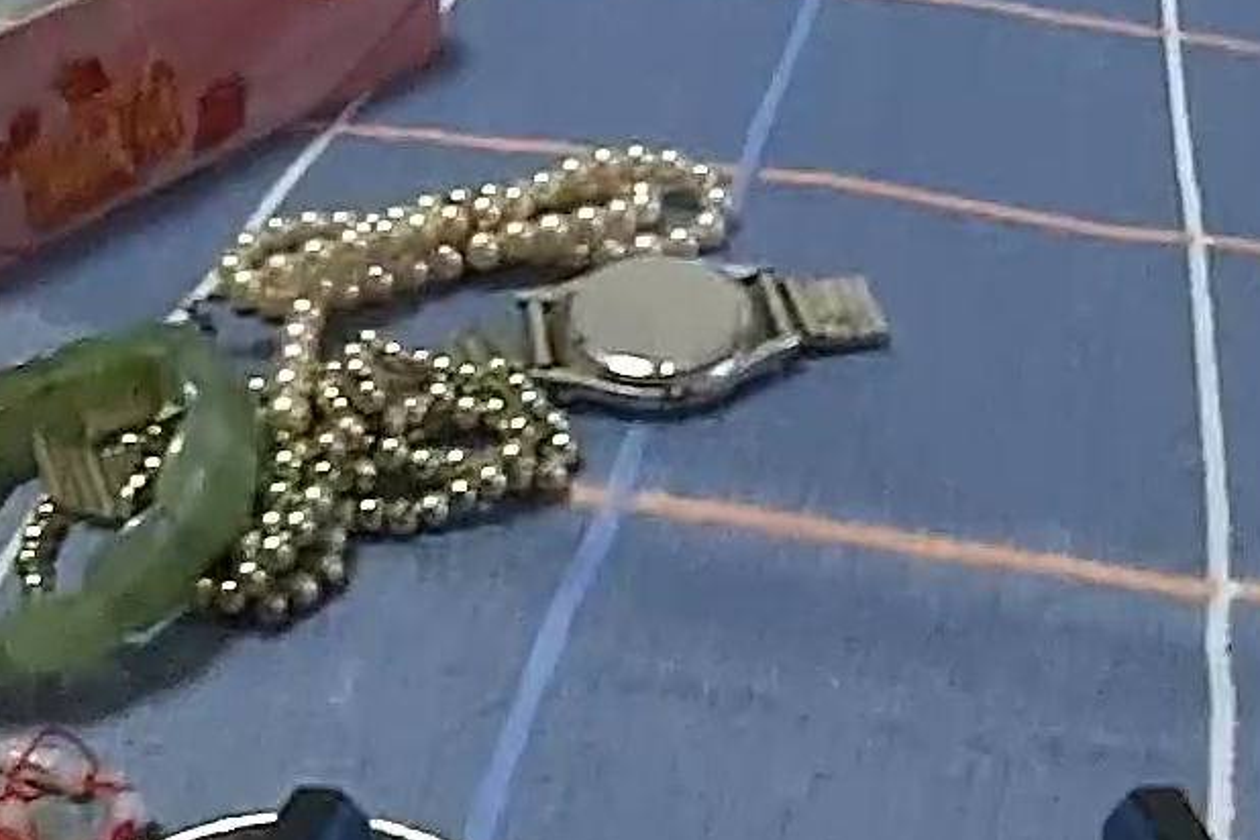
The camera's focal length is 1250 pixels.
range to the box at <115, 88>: 22 cm
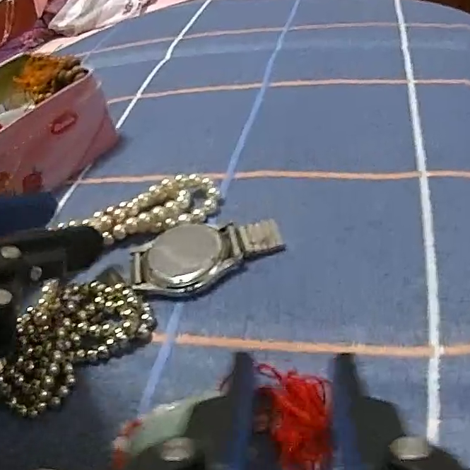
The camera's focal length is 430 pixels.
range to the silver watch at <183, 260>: 16 cm
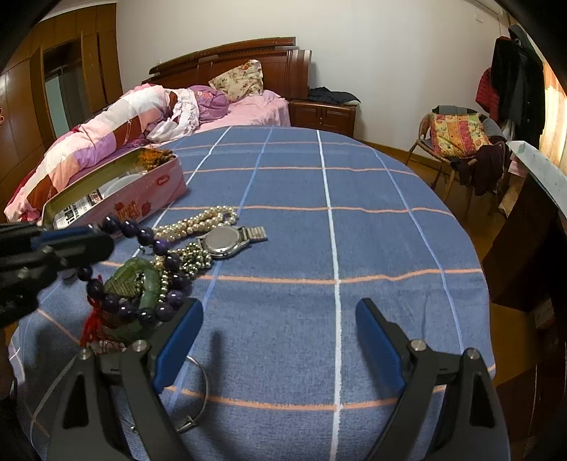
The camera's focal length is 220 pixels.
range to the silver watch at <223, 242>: 18 cm
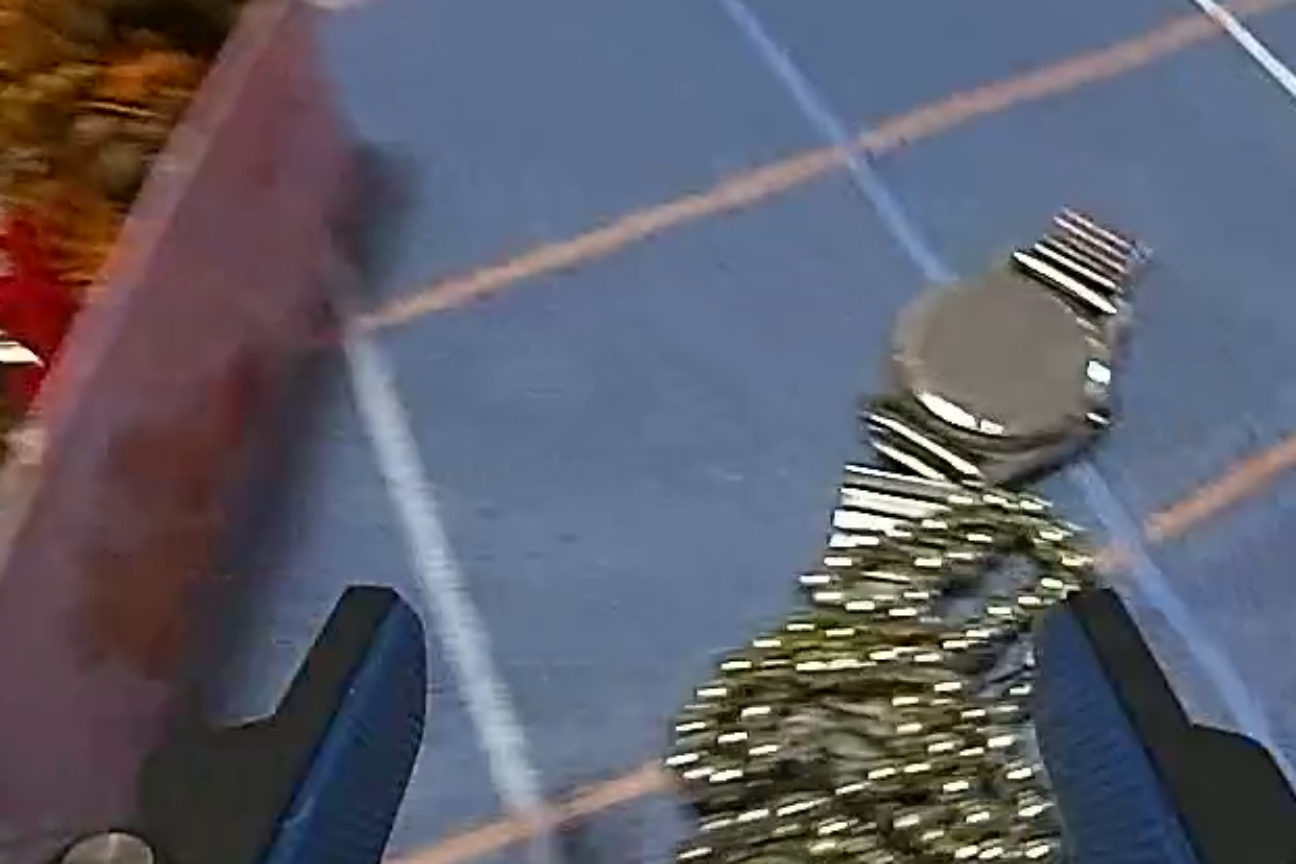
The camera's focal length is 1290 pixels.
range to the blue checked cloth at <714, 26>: 25 cm
